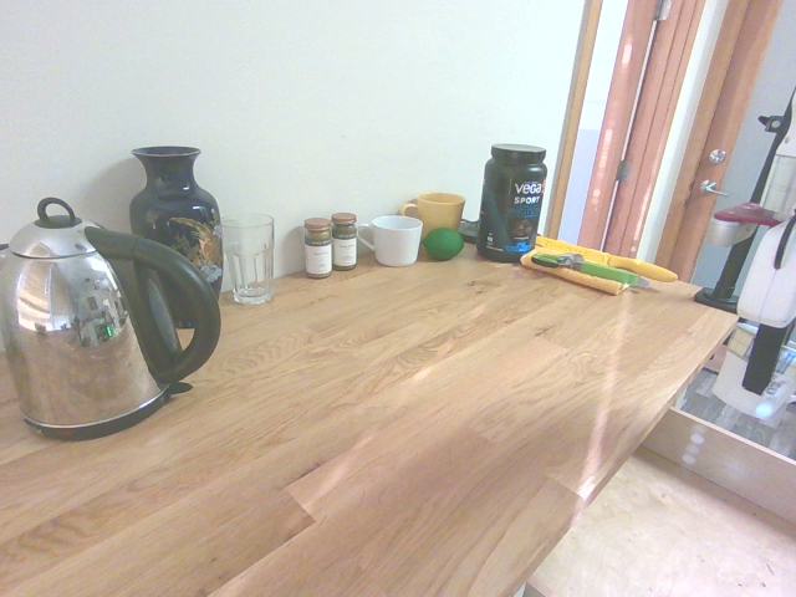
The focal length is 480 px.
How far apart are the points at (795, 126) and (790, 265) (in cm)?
12.5
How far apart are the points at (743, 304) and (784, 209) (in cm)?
9.2
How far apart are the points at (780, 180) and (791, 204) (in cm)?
2.3
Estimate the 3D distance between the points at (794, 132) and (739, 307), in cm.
15.2
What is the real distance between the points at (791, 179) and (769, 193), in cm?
2.4
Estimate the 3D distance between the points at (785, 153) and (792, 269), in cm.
10.9
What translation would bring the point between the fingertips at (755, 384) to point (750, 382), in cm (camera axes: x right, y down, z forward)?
-0.8, -0.3, -0.4
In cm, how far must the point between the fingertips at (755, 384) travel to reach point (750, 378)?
1.3
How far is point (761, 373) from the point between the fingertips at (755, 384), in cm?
2.1
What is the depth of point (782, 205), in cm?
40.2
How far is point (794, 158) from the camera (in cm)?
40.5
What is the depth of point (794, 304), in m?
0.365
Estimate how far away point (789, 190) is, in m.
0.395
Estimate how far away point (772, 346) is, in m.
0.450
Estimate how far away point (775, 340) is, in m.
0.446
